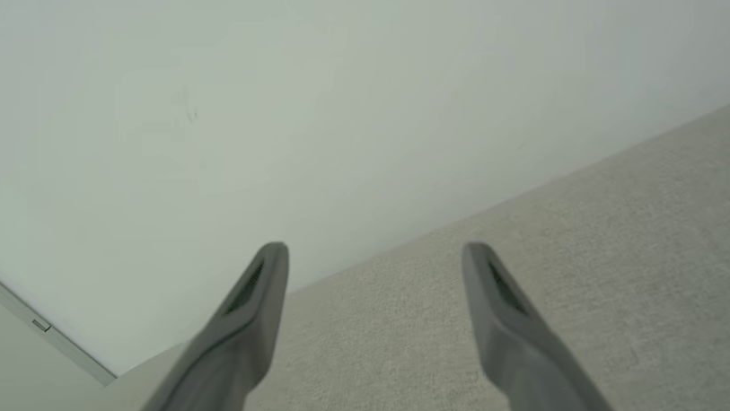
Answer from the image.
Operator: Distance of the point at 56,319 from the lens? A rough figure will do.
Robot: roughly 95 centimetres
Operator: From the camera's viewpoint, is the point at 201,356 closer in than the point at 187,53?
Robot: yes
Operator: I need the actual distance from the point at 477,77 to the point at 201,356, not the on-screen one. A rough figure will do.
Robot: roughly 55 centimetres
Operator: Looking at this photo, is the point at 477,77 or the point at 404,371 farther from where the picture was taken?
Robot: the point at 477,77
Operator: the depth at the point at 707,52? A rough figure will do.
Robot: roughly 51 centimetres
Operator: Guess how far the point at 309,138 is from the lens. A rough figure will do.
Robot: roughly 64 centimetres
Operator: Using depth, how far is the point at 707,52 from the point at 187,53? A rough figure will do.
Robot: roughly 66 centimetres
Operator: I'm wondering how far the point at 404,371 is from the point at 56,319. A rough figure will do.
Robot: roughly 97 centimetres
